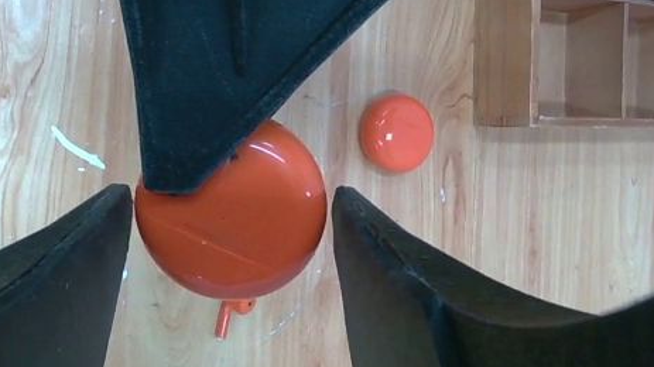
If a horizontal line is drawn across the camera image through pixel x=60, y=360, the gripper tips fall above it.
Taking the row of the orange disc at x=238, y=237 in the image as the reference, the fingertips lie above it.
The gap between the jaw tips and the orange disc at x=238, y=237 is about 16 millimeters.
